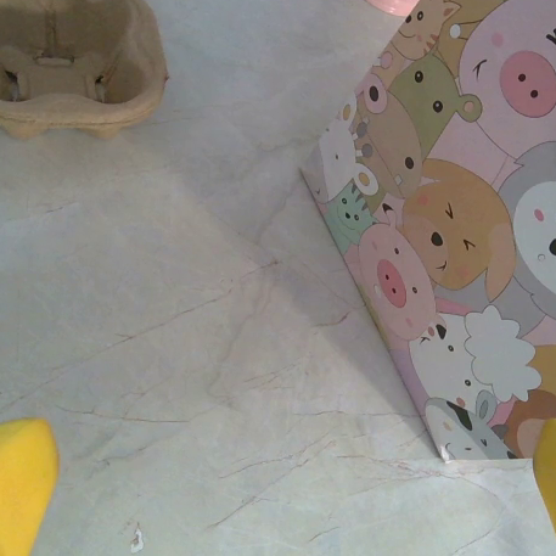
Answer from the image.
Which way must you shift to be aligned with the cartoon-printed paper bag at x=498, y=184: left or right?
[A] right
[B] left
A
How much reach is still needed along the approach axis to get level with the cartoon-printed paper bag?
[A] 5.0 in
[B] 2.8 in
[C] 15.7 in
[D] 8.8 in
A
How should the TCP move vertically in its camera image, up or down, to point straight at the cartoon-printed paper bag?
[A] up
[B] down
A
